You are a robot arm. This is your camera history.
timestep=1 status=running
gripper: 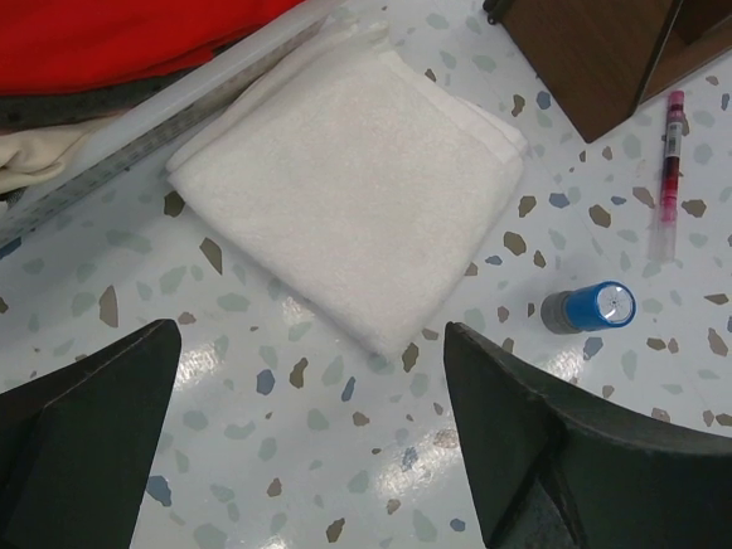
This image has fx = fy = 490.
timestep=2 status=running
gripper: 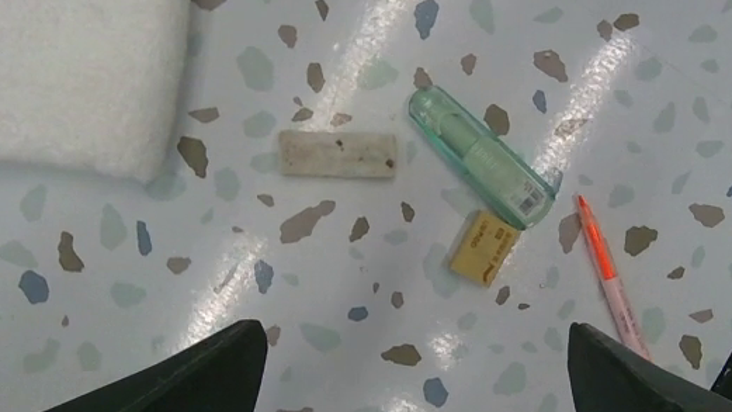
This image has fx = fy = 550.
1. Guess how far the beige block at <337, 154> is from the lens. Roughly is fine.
~25 cm.
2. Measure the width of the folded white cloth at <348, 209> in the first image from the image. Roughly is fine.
~18 cm.
